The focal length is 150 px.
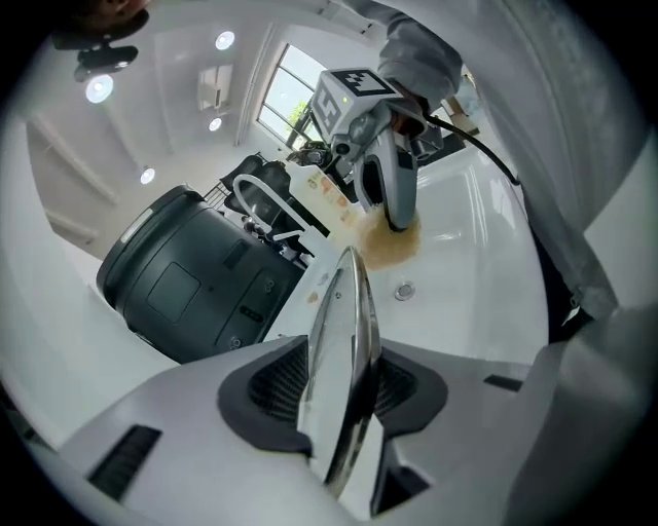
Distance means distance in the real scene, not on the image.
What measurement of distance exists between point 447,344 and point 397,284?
198mm

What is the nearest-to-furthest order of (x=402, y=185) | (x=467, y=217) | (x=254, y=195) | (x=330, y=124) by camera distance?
1. (x=402, y=185)
2. (x=330, y=124)
3. (x=467, y=217)
4. (x=254, y=195)

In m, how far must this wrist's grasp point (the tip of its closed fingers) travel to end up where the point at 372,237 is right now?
0.089

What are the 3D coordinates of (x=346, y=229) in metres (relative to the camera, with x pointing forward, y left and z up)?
(0.443, -0.047, 0.087)

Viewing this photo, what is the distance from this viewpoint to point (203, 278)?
1.344ft

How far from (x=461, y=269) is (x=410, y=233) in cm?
26.0

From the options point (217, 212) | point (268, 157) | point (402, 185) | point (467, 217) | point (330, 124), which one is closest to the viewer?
point (402, 185)

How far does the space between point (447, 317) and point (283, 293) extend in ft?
1.688

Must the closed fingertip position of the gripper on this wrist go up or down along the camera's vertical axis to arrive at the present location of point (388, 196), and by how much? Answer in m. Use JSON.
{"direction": "up", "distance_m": 0.114}

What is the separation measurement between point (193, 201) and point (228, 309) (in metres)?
0.423

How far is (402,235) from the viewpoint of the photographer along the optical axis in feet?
0.499

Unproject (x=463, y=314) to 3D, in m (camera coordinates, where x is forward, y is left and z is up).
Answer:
(0.245, -0.264, -0.111)

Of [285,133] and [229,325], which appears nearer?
[229,325]

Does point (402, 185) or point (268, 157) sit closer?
point (402, 185)

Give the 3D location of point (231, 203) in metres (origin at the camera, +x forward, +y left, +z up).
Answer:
(0.857, 0.625, 0.353)

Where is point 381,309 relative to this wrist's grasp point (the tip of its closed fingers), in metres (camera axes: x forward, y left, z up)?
(0.273, -0.125, -0.078)

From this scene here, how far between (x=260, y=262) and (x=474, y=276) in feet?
2.091

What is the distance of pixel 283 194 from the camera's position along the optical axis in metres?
1.005

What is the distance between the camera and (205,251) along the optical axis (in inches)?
17.08

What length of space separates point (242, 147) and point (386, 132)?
289.01 inches

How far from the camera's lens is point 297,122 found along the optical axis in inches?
167.74

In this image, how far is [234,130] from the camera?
4347 millimetres

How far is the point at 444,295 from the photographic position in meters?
0.296

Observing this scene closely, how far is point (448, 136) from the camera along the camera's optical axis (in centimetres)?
45.2

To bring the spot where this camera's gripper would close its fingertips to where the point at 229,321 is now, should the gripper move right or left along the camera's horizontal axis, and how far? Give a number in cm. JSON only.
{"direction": "left", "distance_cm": 33.1}

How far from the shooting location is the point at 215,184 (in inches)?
181.59

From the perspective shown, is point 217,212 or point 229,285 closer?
point 229,285
